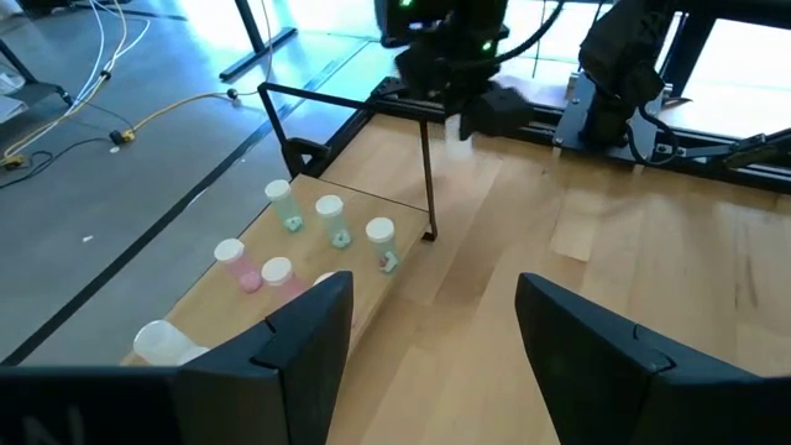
Q1. Suppose the pink bottle located at column 229, row 251 were carried across to the other side of the gripper. Would the gripper then be to the right of it, as the camera sees it?
Options: yes | no
A1. no

Q2. Splitting the photo into two halves along a vertical line through the gripper, is the white ribbed cap located at column 276, row 271 missing from the left or right part?
Options: left | right
A2. right

